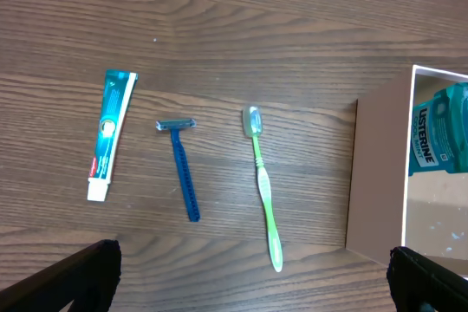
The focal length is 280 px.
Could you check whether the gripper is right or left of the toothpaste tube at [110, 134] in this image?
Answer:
Right.
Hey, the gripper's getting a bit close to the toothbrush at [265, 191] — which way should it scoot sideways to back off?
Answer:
Left.
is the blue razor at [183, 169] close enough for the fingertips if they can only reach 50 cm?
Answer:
Yes.
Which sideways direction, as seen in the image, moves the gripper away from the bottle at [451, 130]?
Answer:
Left.
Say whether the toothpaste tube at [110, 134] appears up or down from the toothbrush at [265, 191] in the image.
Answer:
Up.
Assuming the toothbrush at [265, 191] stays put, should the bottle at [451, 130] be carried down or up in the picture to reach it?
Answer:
Down.
